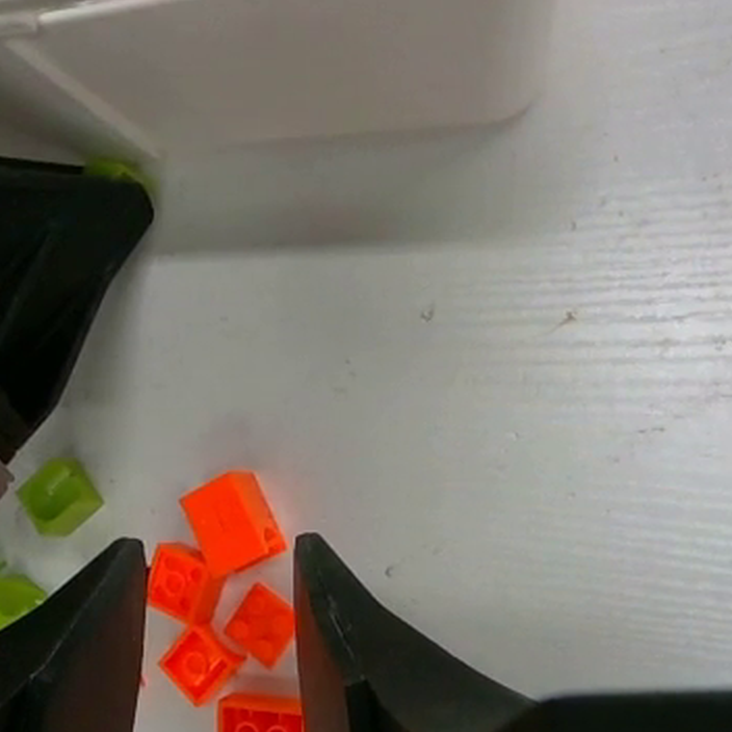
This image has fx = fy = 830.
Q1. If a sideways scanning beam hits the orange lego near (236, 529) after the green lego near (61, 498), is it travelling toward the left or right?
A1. Right

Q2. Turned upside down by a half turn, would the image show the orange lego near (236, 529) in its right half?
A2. Yes

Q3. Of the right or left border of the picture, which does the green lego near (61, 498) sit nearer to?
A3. Left

